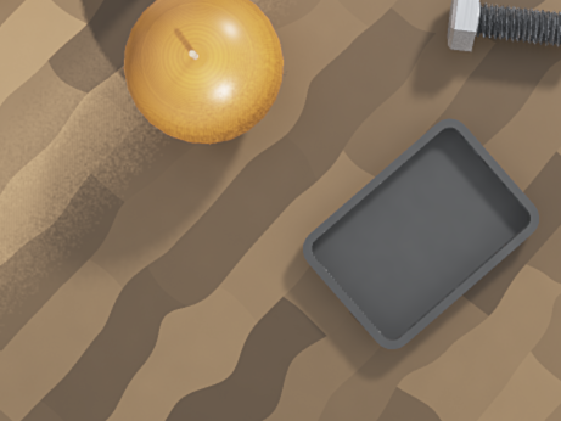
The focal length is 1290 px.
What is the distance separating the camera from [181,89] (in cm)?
52.6

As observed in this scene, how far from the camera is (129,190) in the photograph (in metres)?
0.588

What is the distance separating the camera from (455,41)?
1.845 feet

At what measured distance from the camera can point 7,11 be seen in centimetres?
59.1

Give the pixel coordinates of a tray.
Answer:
(420,234)

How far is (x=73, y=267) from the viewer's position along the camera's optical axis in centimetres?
59.0

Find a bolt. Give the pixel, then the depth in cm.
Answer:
(509,23), 55.9 cm

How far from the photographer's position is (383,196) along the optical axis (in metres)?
0.578

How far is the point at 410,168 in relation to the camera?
1.896 ft

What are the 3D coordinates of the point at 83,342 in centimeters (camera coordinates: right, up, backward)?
(-8.8, -5.9, -59.0)

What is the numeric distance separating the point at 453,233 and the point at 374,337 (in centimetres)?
5.9

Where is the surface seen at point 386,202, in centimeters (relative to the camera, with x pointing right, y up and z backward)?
(4.8, 0.4, -57.8)

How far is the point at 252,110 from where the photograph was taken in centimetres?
53.9
